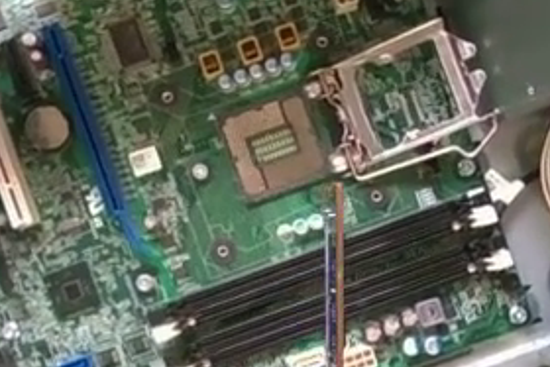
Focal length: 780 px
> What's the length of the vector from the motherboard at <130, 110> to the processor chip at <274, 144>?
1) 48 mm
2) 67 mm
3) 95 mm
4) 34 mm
2
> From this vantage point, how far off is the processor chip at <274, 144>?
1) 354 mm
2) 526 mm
1
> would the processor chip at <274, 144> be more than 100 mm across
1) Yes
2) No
2
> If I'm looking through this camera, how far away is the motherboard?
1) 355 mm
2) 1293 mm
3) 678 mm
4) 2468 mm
1
